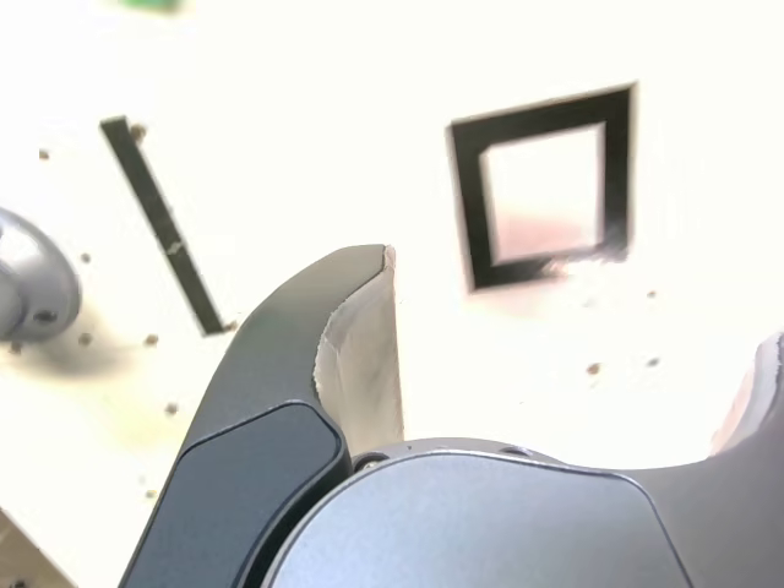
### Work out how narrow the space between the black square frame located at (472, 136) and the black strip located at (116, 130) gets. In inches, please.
7

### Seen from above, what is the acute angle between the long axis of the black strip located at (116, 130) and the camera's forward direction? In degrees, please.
18

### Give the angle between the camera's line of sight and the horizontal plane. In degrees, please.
60

